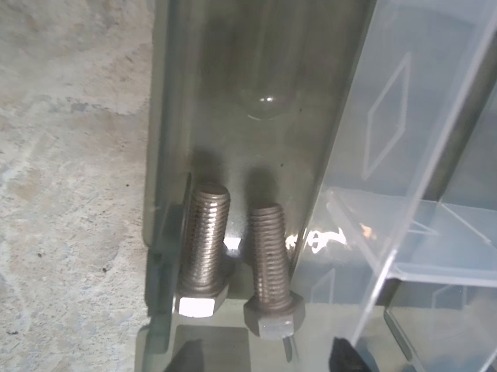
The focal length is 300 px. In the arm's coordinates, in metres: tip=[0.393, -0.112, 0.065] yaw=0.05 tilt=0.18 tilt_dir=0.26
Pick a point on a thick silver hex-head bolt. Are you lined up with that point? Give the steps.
Thick silver hex-head bolt: at (274, 310)
Going straight down, the gripper lands at: (253, 268)
Gap right in the picture ≈ 0.007 m
Gap up in the picture ≈ -0.014 m
Picture right, in the arm's axes = (cos(yaw), sin(yaw)) = (cos(0.05), sin(0.05)) = (0.999, 0.050)
Picture up, in the arm's axes = (-sin(yaw), cos(yaw)) = (-0.050, 0.999)
Move = gap right * picture right + gap up * picture up = 0.007 * (0.999, 0.050) + (-0.014) * (-0.050, 0.999) = (0.008, -0.014) m
Target = tip + move = (0.393, -0.112) + (0.008, -0.014) = (0.401, -0.126) m
Length of the move = sqrt(0.008^2 + (-0.014)^2) = 0.016 m
Lined up (within 0.02 m)? 0.016 < 0.02, so yes
